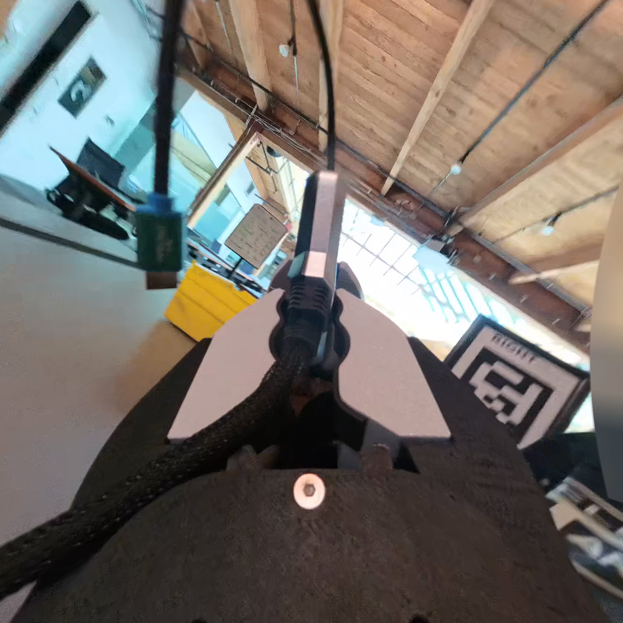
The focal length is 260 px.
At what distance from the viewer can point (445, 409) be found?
6.8 cm

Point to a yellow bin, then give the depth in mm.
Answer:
(205, 306), 419 mm

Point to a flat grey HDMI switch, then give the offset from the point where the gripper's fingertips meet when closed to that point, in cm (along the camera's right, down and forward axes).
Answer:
(318, 219), offset (0.4, -3.2, -2.6)

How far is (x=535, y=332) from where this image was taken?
4.32 metres

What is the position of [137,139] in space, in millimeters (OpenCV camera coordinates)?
(-3115, -3091, 4685)

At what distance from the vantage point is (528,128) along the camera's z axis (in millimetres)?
2390

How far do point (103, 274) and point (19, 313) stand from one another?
257 mm

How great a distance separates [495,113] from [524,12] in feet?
2.34

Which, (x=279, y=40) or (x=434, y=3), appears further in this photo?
(x=279, y=40)

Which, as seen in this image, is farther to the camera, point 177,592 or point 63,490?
point 63,490

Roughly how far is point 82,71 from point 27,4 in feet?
2.26

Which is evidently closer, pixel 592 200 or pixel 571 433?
pixel 571 433

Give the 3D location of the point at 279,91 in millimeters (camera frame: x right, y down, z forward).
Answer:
(-503, -3462, 4110)

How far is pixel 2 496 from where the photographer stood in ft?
0.38

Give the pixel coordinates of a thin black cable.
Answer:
(330, 84)

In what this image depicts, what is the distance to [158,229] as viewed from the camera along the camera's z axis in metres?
0.09

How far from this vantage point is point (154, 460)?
5.8 cm

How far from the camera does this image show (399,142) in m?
3.45

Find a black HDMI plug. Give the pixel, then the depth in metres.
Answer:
(305, 297), 0.114 metres

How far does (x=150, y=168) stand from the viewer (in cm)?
494.4

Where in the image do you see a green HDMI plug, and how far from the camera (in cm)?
(158,236), 9.1 cm

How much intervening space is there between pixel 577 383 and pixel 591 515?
0.46 metres
